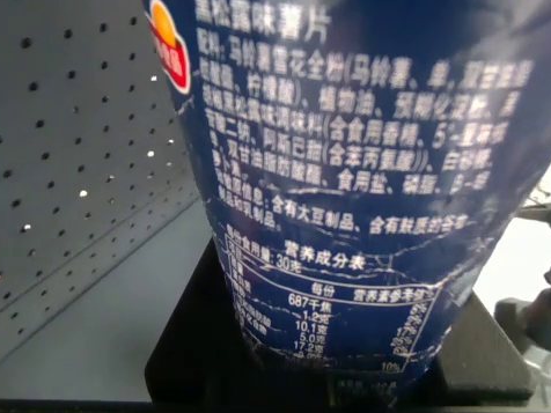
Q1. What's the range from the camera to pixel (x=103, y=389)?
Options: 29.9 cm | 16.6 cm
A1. 29.9 cm

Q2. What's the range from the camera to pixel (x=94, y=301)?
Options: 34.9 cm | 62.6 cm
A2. 34.9 cm

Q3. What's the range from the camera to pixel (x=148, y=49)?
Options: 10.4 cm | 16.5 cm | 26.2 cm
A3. 26.2 cm

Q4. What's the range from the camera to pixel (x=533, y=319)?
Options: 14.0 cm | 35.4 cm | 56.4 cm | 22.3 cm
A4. 56.4 cm

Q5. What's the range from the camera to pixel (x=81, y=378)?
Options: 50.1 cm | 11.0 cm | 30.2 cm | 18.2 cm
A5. 30.2 cm

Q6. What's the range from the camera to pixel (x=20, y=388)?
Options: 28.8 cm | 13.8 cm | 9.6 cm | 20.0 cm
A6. 28.8 cm

